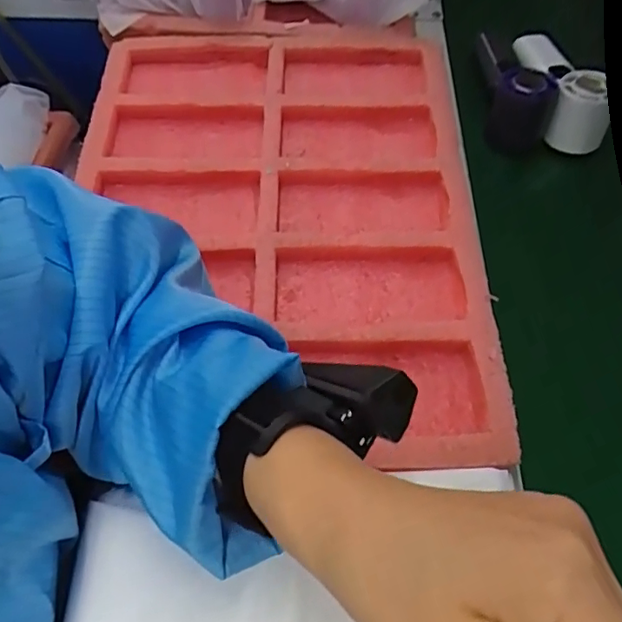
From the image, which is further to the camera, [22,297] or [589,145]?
[589,145]

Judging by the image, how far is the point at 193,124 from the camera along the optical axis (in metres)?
0.489

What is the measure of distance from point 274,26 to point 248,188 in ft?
0.573

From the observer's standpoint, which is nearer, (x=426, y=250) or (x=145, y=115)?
(x=426, y=250)

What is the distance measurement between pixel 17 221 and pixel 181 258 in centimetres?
12.5

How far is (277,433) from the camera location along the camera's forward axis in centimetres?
22.4

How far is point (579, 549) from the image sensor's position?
0.155 meters

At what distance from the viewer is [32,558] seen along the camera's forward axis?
0.253m

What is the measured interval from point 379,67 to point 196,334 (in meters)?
0.364

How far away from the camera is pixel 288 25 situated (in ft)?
1.684

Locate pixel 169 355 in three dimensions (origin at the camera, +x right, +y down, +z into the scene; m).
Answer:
(-0.073, 0.023, 0.276)

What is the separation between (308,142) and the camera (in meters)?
0.484

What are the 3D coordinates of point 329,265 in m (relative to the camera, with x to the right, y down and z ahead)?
(0.015, -0.036, 0.422)

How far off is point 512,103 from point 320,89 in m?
0.176

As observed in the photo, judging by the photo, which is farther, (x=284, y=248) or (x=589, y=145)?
(x=589, y=145)

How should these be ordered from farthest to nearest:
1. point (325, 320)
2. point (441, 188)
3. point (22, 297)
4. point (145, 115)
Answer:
1. point (145, 115)
2. point (441, 188)
3. point (325, 320)
4. point (22, 297)

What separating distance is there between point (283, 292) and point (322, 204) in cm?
9.2

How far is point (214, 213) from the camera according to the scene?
44.7 centimetres

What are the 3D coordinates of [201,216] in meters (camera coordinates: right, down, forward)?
(-0.092, -0.079, 0.447)

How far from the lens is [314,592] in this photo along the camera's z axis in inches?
11.13

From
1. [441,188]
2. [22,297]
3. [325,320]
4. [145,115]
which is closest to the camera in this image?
[22,297]

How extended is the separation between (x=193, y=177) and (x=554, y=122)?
32.1 cm

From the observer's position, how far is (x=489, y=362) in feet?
1.187
